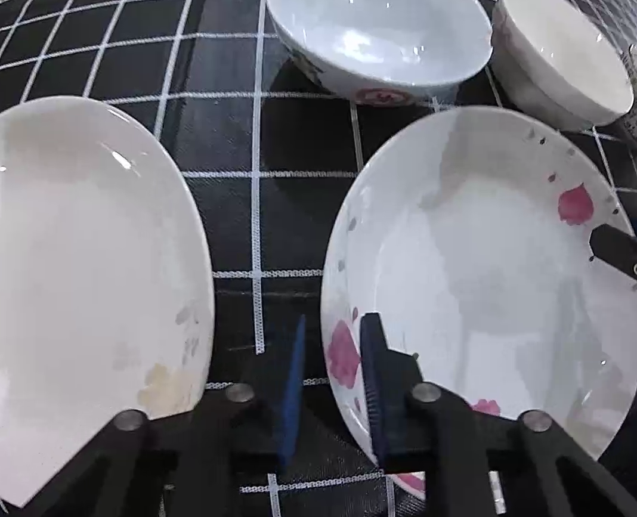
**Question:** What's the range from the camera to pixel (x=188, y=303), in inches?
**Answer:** About 5.0 in.

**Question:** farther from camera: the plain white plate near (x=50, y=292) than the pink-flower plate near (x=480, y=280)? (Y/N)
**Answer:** N.

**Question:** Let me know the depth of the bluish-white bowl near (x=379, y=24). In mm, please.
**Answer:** About 173 mm.

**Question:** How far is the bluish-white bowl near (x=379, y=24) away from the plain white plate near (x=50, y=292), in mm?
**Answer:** About 217 mm.

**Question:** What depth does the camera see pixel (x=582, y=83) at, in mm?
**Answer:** About 192 mm.

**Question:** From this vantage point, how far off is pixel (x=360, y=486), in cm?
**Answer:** About 13.8 cm.

